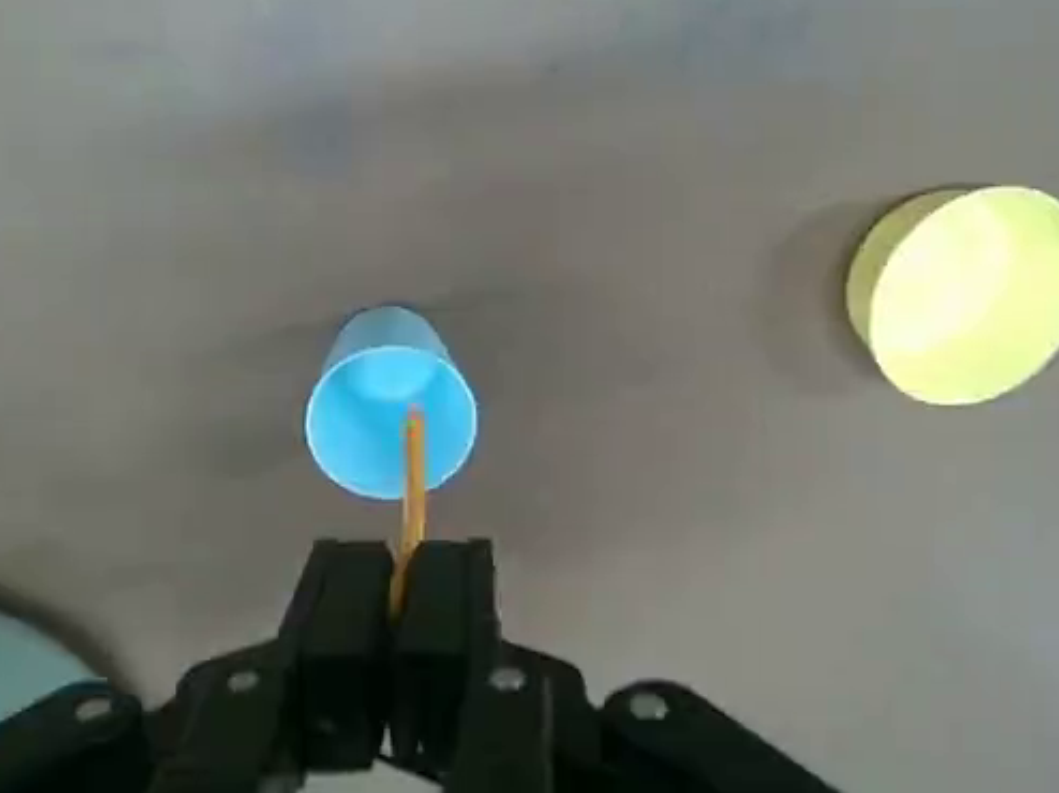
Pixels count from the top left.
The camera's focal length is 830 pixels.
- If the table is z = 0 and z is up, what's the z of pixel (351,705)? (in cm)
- Relative to the table, the height of pixel (351,705) is 32.8 centimetres.
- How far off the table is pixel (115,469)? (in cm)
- Pixel (115,469) is 0.0 centimetres above the table.
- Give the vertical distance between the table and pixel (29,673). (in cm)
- Pixel (29,673) is 4.6 centimetres above the table.
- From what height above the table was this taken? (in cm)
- The camera is 41.4 centimetres above the table.
